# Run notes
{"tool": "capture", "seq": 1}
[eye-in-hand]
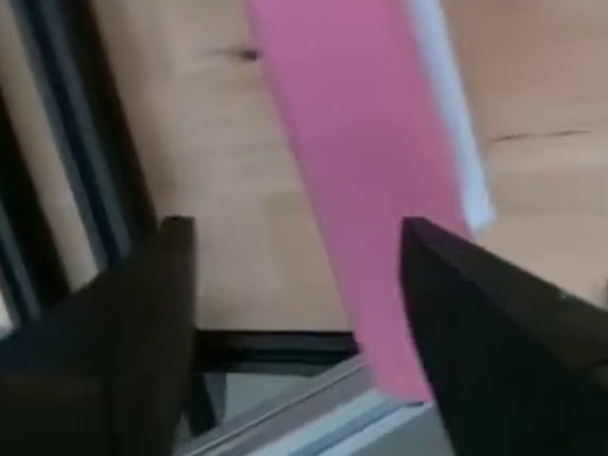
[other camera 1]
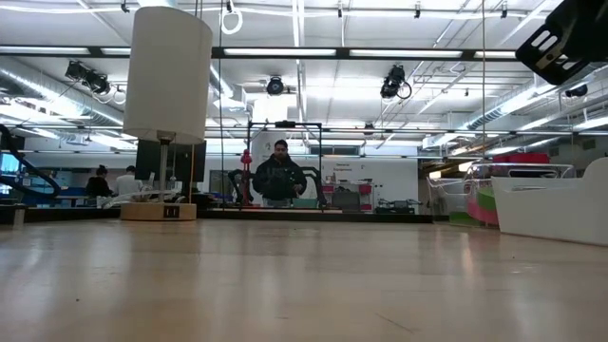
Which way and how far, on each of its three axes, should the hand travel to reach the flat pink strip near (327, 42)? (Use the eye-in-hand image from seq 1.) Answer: Right 6 mm, up 32 mm, forward 29 mm
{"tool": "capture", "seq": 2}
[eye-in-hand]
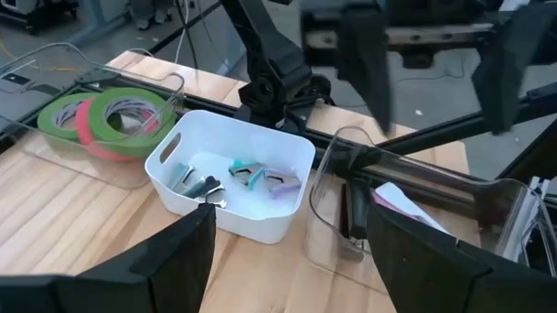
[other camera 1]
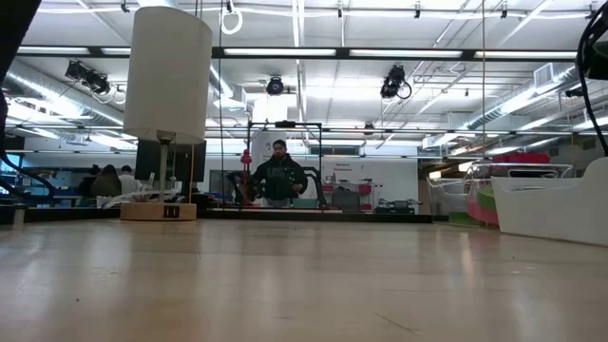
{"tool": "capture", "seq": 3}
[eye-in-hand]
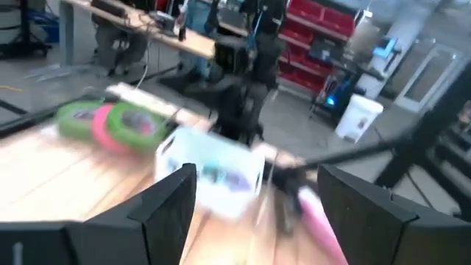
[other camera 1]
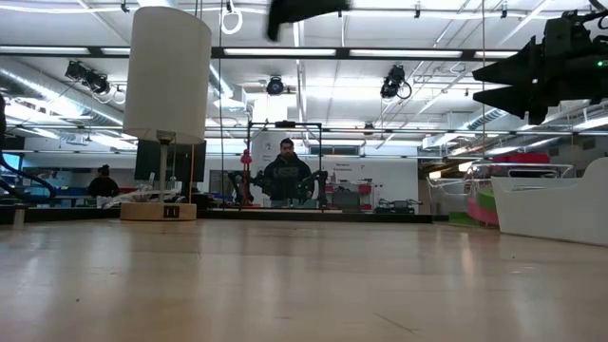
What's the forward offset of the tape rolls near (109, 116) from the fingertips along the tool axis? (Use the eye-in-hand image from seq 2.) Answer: 344 mm
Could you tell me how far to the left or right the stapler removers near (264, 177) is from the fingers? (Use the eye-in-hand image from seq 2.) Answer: Left 14 mm
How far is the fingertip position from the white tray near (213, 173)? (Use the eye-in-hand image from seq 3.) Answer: 426 mm
